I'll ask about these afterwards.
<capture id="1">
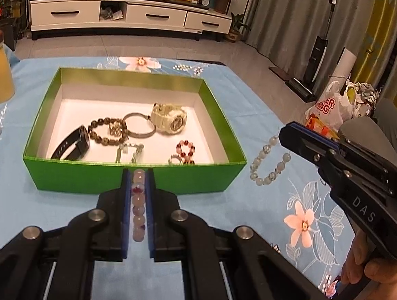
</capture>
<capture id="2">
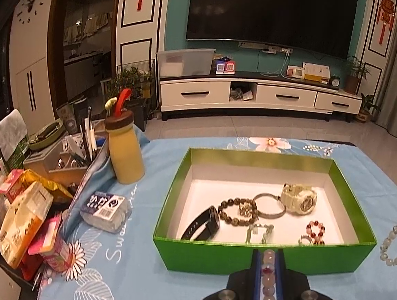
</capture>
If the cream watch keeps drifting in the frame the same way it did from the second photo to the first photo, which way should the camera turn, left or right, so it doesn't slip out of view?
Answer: Left.
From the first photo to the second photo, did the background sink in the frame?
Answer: Yes.
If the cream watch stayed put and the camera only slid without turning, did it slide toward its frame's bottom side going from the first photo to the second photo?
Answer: No.
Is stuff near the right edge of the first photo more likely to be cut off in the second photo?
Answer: Yes.
